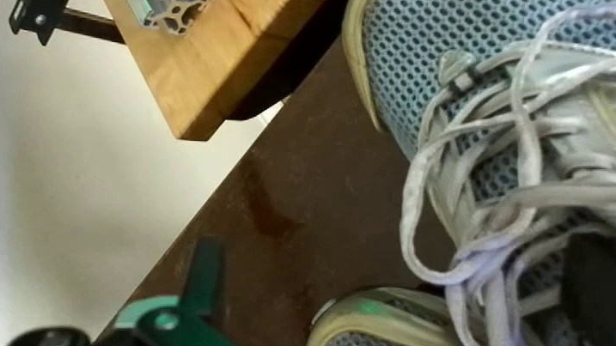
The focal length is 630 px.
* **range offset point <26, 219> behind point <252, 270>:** 39 cm
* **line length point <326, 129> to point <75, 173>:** 63 cm
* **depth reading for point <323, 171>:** 35 cm
